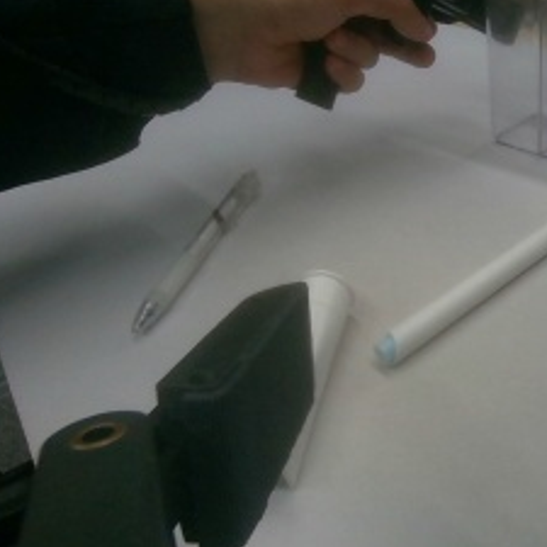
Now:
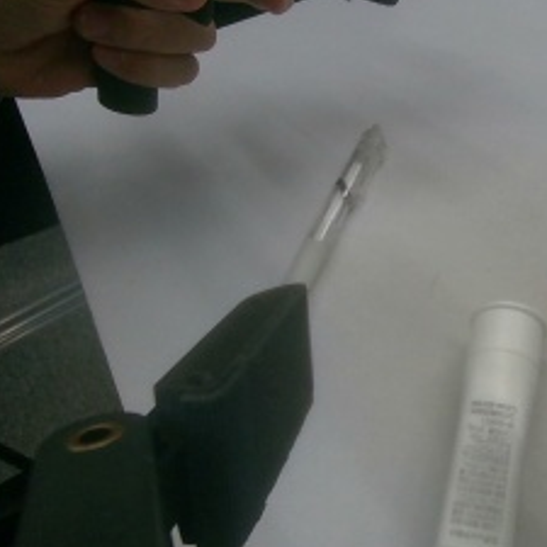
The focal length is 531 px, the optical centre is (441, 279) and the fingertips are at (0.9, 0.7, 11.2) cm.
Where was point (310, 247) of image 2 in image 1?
[182, 259]
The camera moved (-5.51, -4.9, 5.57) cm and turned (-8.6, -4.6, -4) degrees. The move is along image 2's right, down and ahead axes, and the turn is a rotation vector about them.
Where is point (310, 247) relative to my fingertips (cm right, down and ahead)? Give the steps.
Same point in image 1: (182, 259)
Lens distortion: small
With the camera's turn undone = (182, 259) rotated by (8.6, 4.6, 4) degrees = (233, 164)
Shift in y = 164 - 247 = -83 px
Pixels from centre = 164 - 279 = -115 px
Depth = (focal length * move down - pixels from centre * move ahead) / shift = (531 * (-4.9) - (-115) * 5.57) / (-83) = (-2601.9 - (-640.55)) / (-83) = -1961.35 / (-83) = 23.6 cm
Right of the camera = (x - centre x) * depth / focal length = (310 - 441) * 23.6 / 531 = -5.8 cm
Down from the camera = (y - centre y) * depth / focal length = (247 - 279) * 23.6 / 531 = -1.4 cm
Offset = (right, down, depth) - fingertips = (-5.8, -1.4, 23.6) - (0.9, 0.7, 11.2) = (-6.7, -2.1, 12.4) cm
If I closed now, would that point be between the fingertips? no
